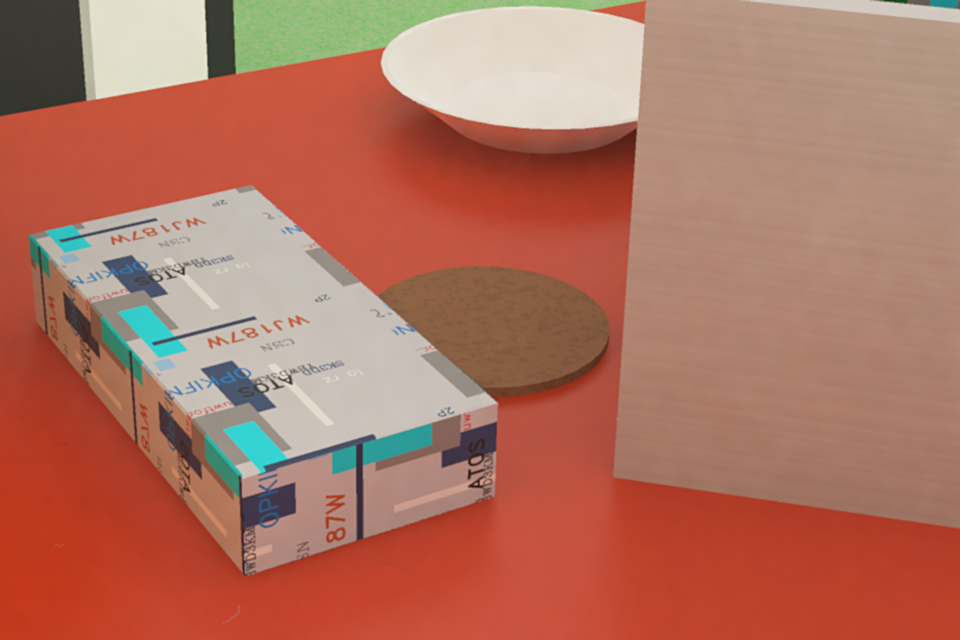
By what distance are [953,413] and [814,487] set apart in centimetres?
5.3

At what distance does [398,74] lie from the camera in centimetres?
91.8

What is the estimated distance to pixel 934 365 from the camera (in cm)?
62.8

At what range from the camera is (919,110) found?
0.59 metres

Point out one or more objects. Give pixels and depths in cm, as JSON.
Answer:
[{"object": "box", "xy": [262, 376], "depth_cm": 65.4}]

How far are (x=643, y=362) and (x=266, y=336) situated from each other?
0.414 ft

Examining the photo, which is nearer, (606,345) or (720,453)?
(720,453)

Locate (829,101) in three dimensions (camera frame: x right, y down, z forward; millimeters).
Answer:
(102, -64, 595)

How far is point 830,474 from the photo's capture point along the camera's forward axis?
655 millimetres

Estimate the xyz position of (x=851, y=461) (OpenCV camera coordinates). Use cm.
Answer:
(11.9, 4.5, 65.1)

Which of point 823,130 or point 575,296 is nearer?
point 823,130

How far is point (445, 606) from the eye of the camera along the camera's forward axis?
61.2 centimetres

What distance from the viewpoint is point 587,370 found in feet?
2.40

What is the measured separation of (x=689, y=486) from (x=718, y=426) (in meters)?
0.03

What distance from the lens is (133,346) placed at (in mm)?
668

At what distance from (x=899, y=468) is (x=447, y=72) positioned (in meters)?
0.38

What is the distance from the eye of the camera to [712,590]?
622mm

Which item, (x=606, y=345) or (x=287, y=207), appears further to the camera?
(x=287, y=207)
